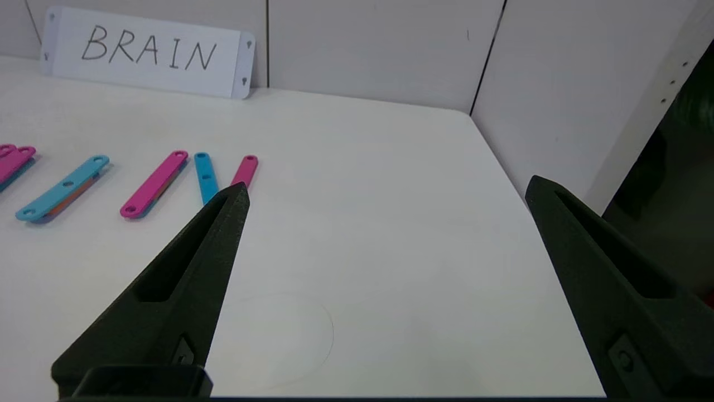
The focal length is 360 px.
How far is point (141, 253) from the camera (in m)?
0.318
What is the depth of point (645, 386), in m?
0.073
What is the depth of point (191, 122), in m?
0.533
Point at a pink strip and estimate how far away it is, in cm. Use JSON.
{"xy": [162, 176], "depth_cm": 39.6}
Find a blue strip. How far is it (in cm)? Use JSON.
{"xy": [85, 172], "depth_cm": 38.6}
